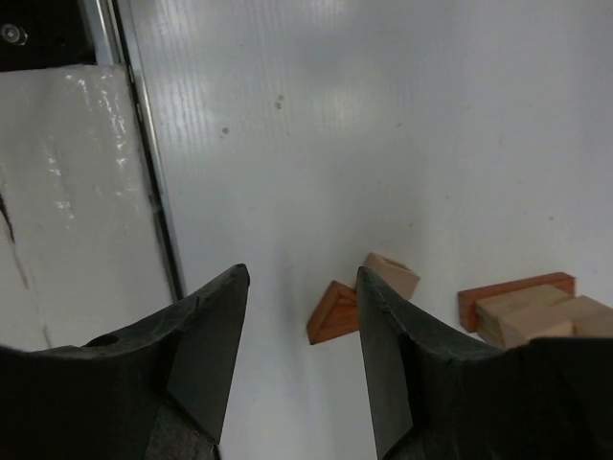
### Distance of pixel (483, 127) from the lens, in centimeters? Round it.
Somewhere near 27 cm.

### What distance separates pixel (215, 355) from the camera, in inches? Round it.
The camera is 4 in from pixel (215, 355).

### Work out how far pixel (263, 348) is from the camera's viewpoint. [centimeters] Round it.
The camera is 29 cm from pixel (263, 348).

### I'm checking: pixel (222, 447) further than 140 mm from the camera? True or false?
true

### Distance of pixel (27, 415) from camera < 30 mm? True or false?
false

